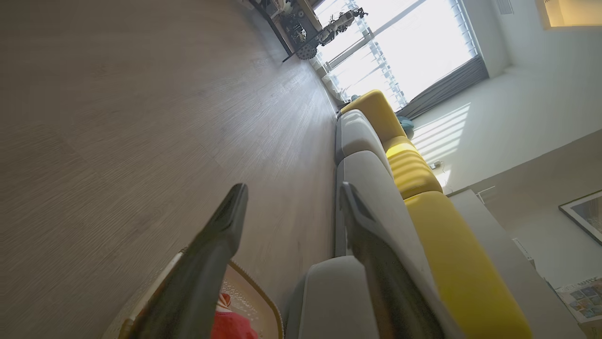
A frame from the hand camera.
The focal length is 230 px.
- Who's farther from the camera here, the spot at (319,253) or the seat at (329,301)?
= spot at (319,253)
- Can you estimate how far the spot at (407,22) is from the seat at (329,301) in m? Digits only.
= 4.22
- Under 2 m from the camera, the spot at (390,19)?
= No.
- I'd like the distance from the camera to the spot at (495,153). Give it in m. Digits only.
= 2.33
